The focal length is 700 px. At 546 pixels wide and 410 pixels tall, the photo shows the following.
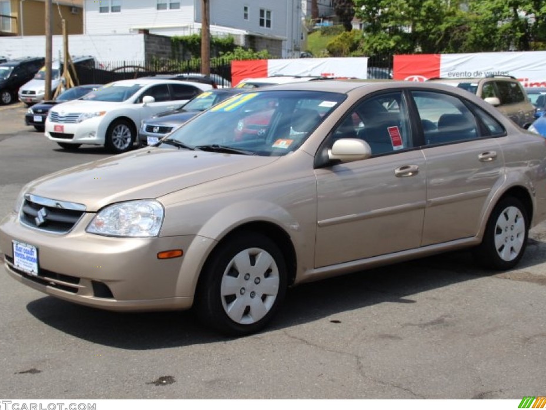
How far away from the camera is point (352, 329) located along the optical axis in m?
4.80

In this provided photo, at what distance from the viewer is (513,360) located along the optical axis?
14.1 ft

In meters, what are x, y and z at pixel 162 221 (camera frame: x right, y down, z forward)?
(-0.66, 0.10, 4.20)

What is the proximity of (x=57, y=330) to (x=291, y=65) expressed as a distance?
22370 millimetres

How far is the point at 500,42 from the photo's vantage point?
114 ft

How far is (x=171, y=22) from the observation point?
140ft

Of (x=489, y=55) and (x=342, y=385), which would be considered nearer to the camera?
(x=342, y=385)

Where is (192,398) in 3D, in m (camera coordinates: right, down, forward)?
(-0.42, 1.01, 3.71)

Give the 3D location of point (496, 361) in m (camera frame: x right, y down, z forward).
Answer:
(1.35, 0.95, 4.26)

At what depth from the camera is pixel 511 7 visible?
33332 mm

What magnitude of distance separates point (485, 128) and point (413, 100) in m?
0.87

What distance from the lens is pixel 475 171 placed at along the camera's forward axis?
231 inches

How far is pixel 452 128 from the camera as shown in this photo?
5.91 meters

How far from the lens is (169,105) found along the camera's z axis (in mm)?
17181

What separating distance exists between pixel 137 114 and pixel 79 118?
137 cm

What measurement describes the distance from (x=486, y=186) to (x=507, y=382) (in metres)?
2.35

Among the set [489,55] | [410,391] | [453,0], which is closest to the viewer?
[410,391]

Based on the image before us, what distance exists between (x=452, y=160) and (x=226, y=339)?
244 cm

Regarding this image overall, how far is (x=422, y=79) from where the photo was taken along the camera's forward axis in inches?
920

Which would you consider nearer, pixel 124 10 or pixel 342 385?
pixel 342 385

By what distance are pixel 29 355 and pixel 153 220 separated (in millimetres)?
1120

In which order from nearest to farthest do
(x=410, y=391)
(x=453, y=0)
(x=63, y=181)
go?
(x=410, y=391), (x=63, y=181), (x=453, y=0)

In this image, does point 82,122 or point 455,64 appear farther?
point 455,64
